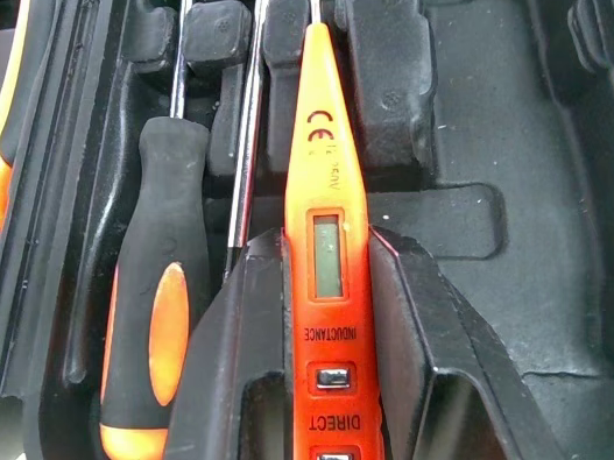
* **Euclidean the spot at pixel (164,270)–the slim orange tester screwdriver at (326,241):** 3.8 cm
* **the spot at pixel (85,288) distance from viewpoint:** 10.9 cm
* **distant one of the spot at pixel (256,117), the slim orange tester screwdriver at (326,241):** The spot at pixel (256,117)
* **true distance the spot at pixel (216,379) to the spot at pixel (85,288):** 6.4 cm
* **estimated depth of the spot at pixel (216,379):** 6.0 cm
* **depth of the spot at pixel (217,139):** 12.0 cm
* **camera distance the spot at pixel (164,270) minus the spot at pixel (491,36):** -2.3 cm
